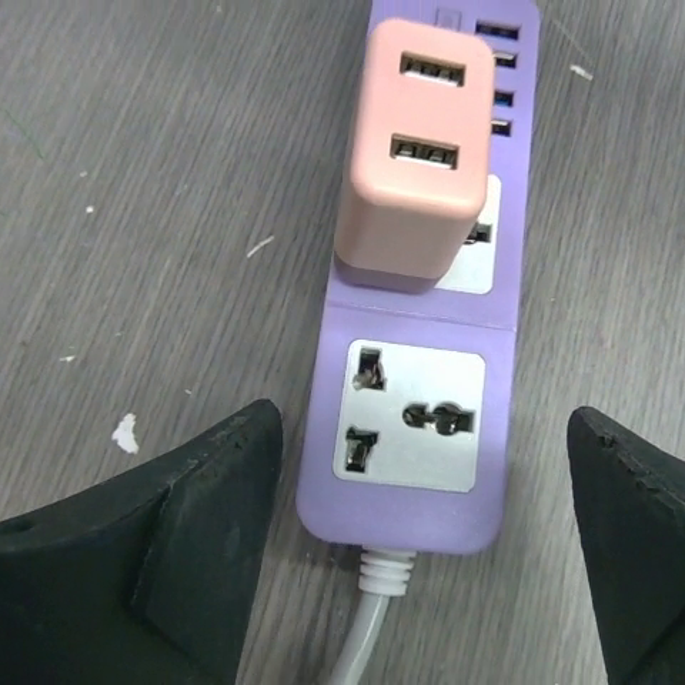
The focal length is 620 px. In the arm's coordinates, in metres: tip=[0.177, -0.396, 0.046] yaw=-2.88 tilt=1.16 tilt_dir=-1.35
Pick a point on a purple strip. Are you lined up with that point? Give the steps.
Purple strip: pixel (400, 517)
Spot straight below the gripper: (423, 420)
Offset right in the picture ~ -0.006 m
Offset up in the picture ~ -0.022 m
Picture right, in the arm's axes = (cos(yaw), sin(yaw)) = (cos(-2.88), sin(-2.88)) = (-0.966, -0.259)
Picture up, in the arm's axes = (-sin(yaw), cos(yaw)) = (0.259, -0.966)
Move = offset right * picture right + offset up * picture up = -0.006 * (-0.966, -0.259) + (-0.022) * (0.259, -0.966) = (0.000, 0.023) m
Target = tip + move = (0.177, -0.396) + (0.000, 0.023) = (0.177, -0.373) m
Length of the move = sqrt(0.000**2 + 0.023**2) = 0.023 m
Lined up (within 0.02 m)? 0.023 >= 0.02, so no
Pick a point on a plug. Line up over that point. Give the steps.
Plug: pixel (414, 150)
Spot straight below the gripper: (423, 420)
Offset right in the picture ~ -0.006 m
Offset up in the picture ~ 0.044 m
Picture right, in the arm's axes = (cos(yaw), sin(yaw)) = (cos(-2.88), sin(-2.88)) = (-0.966, -0.259)
Picture up, in the arm's axes = (-sin(yaw), cos(yaw)) = (0.259, -0.966)
Move = offset right * picture right + offset up * picture up = -0.006 * (-0.966, -0.259) + 0.044 * (0.259, -0.966) = (0.017, -0.041) m
Target = tip + move = (0.177, -0.396) + (0.017, -0.041) = (0.194, -0.437) m
Length of the move = sqrt(0.017**2 + (-0.041)**2) = 0.044 m
Already lined up (within 0.02 m)? 0.044 >= 0.02, so no
